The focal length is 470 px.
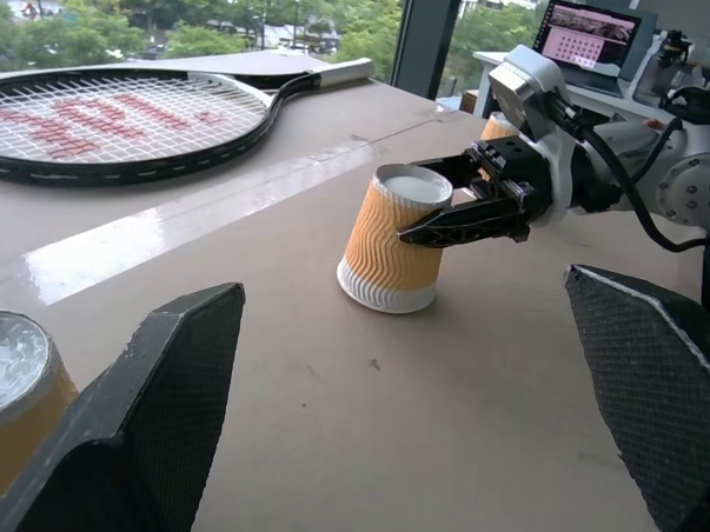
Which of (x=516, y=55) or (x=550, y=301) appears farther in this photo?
(x=550, y=301)

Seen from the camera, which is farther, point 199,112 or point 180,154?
point 199,112

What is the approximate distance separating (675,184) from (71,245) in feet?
1.364

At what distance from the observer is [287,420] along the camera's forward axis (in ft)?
0.758

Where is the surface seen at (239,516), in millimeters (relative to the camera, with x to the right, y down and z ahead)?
(-47, 103, 189)

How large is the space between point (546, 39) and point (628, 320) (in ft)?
5.477

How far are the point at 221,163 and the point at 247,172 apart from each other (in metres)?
0.028

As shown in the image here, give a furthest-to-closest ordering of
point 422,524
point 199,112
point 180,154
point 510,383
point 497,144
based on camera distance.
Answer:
point 199,112 > point 180,154 > point 497,144 > point 510,383 > point 422,524

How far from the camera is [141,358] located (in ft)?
0.220

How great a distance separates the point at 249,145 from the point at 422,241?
0.278 metres

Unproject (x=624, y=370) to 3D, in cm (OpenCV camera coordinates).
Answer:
(4.6, 1.8, 7.8)

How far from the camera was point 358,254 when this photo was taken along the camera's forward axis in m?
0.313

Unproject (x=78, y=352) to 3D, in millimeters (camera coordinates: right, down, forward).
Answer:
(-145, 45, 244)

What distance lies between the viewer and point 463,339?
30.5 cm

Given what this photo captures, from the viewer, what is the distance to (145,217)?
14.46 inches

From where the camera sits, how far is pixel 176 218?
1.225 feet

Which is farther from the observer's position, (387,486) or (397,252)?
(397,252)

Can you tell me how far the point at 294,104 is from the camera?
25.16 inches

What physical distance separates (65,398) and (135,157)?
32.8cm

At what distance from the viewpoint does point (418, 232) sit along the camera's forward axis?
28.8 cm

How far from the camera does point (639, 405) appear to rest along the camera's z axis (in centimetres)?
7.3

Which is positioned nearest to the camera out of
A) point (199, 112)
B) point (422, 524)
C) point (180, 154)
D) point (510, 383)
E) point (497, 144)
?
point (422, 524)

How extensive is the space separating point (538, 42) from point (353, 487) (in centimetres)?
162.7
